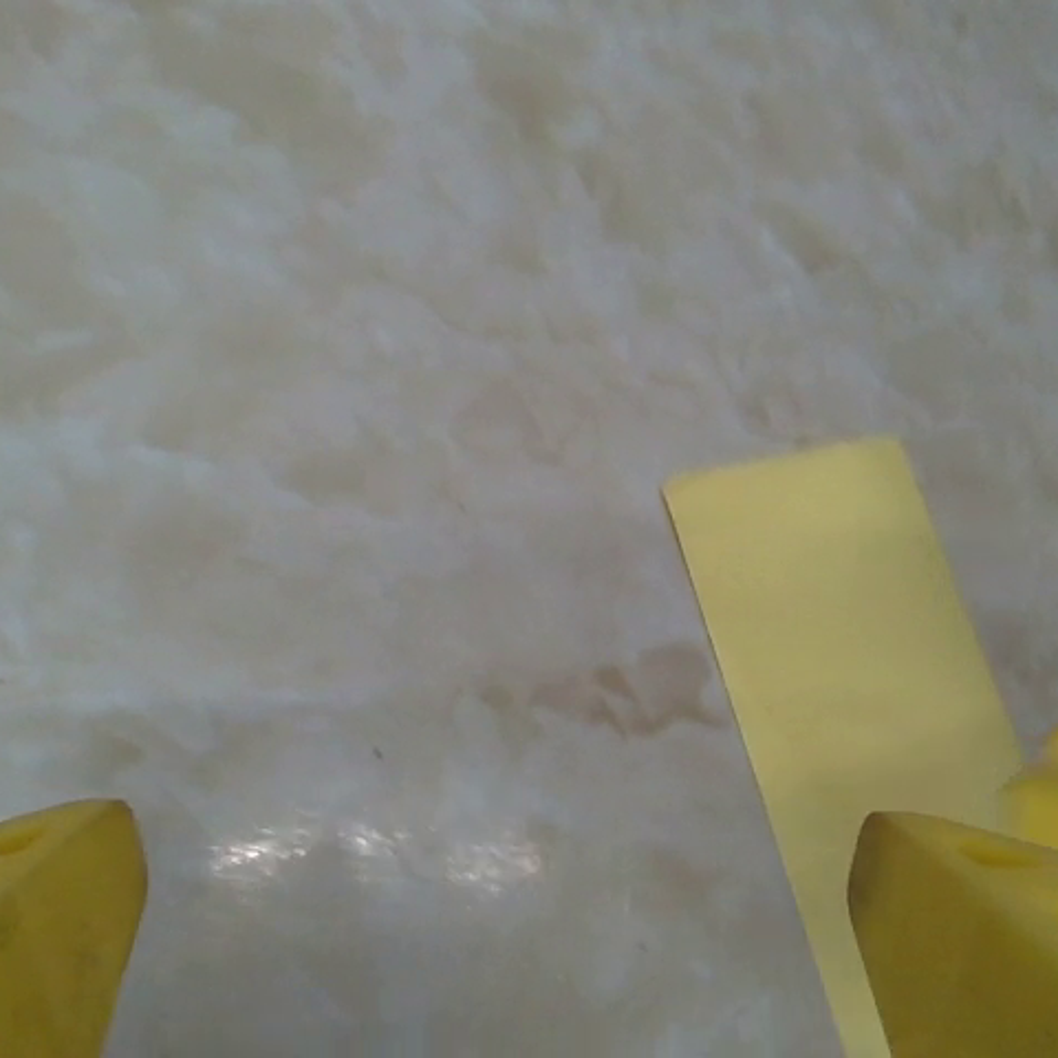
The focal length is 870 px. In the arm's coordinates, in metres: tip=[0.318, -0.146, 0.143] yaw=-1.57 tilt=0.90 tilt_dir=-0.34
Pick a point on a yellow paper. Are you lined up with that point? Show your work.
Yellow paper: pixel (865, 699)
Where the gripper would land if lowered vertically: (282, 865)
Offset right in the picture: about 0.182 m
Offset up in the picture: about 0.053 m
Picture right, in the arm's axes = (cos(yaw), sin(yaw)) = (cos(-1.57), sin(-1.57)) = (0.001, -1.000)
Picture up, in the arm's axes = (-sin(yaw), cos(yaw)) = (1.000, 0.001)
Move = offset right * picture right + offset up * picture up = 0.182 * (0.001, -1.000) + 0.053 * (1.000, 0.001) = (0.053, -0.182) m
Goal = tip + move = (0.318, -0.146) + (0.053, -0.182) = (0.371, -0.328) m
Distance to move = sqrt(0.053^2 + (-0.182)^2) = 0.190 m
Lined up (within 0.02 m)? 0.190 >= 0.02, so no
